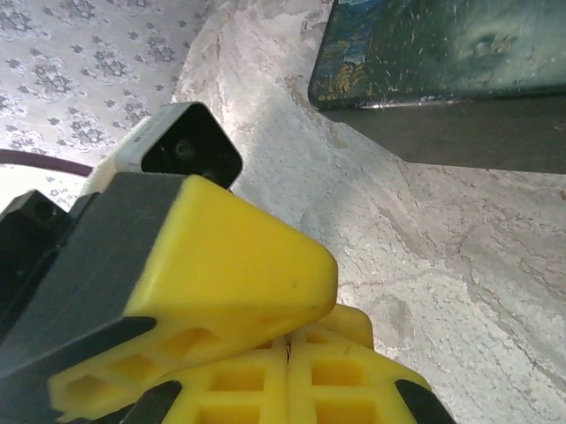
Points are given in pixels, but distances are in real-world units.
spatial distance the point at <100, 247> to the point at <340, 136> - 21.9 cm
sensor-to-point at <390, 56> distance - 13.6 cm
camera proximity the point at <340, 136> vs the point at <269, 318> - the point at <269, 318>
